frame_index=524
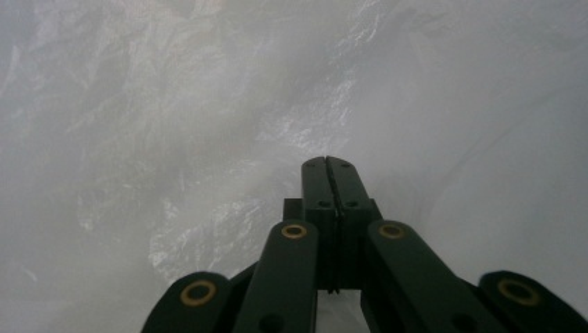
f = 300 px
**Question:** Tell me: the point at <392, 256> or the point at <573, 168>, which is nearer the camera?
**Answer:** the point at <392, 256>

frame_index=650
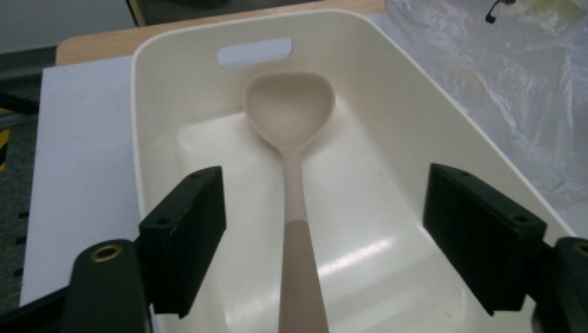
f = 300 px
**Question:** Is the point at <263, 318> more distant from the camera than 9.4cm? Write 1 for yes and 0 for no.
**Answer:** 1

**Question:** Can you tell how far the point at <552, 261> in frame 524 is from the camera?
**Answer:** 13.5cm

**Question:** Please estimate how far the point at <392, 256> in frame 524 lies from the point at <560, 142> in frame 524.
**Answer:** 15.1cm

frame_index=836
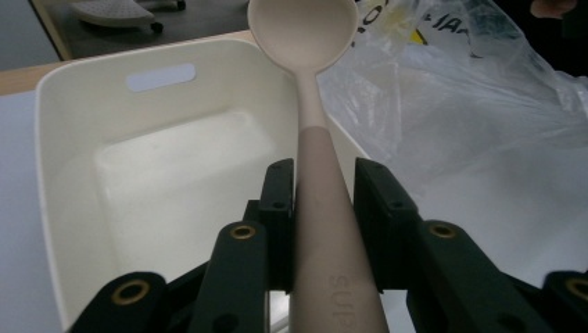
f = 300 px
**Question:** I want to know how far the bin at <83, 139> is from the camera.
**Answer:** 29.2cm

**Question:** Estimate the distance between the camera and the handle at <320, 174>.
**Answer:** 11.0cm

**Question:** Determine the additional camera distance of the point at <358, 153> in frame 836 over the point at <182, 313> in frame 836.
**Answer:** 17.0cm

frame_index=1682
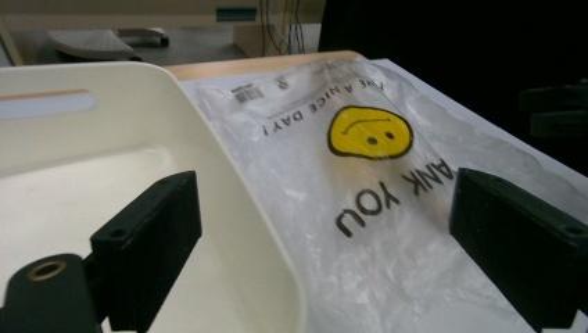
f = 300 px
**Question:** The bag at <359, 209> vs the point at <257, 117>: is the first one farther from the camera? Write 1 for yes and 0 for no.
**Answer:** 0

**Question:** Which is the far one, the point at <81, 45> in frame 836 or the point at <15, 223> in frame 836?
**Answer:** the point at <81, 45> in frame 836

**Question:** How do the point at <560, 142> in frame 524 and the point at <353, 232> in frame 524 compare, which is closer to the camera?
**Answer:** the point at <353, 232> in frame 524

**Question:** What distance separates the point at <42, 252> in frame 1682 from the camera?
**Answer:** 22.0cm

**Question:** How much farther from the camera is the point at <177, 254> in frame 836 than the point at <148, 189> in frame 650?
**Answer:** 9.6cm

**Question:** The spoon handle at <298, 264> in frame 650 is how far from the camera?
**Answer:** 14.8cm

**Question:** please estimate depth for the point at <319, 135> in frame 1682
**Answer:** 37.0cm

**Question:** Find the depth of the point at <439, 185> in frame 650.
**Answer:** 9.2cm

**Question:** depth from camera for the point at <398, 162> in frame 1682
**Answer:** 33.4cm

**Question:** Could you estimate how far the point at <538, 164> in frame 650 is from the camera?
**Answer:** 30.3cm

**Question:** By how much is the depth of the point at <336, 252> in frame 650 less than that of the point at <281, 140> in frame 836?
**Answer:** 9.8cm

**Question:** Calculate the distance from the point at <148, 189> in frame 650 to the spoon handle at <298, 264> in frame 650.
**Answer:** 8.9cm

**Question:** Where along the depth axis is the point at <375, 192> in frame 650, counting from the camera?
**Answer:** 26.8cm

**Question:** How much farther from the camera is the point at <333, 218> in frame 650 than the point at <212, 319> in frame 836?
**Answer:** 20.4cm

